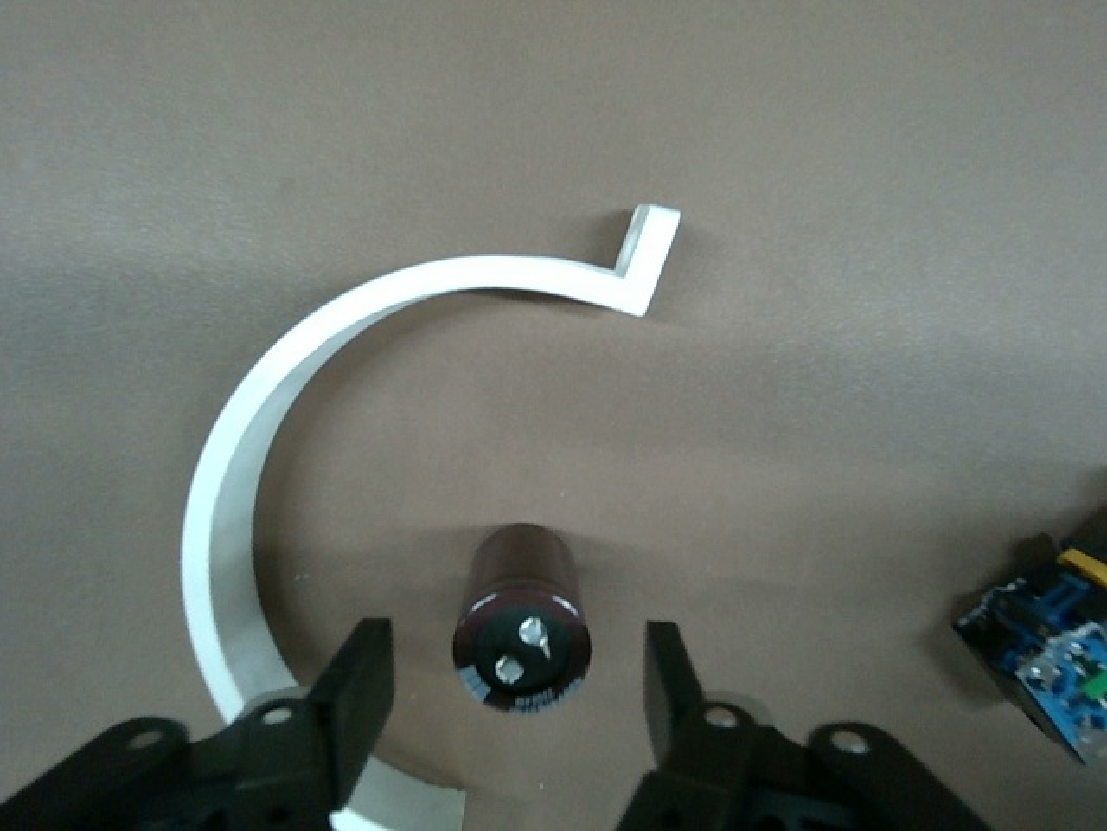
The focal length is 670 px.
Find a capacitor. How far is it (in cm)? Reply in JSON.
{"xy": [521, 636], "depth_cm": 13.9}
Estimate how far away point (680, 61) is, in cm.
16.7
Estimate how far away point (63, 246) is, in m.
0.170
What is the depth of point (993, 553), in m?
0.184
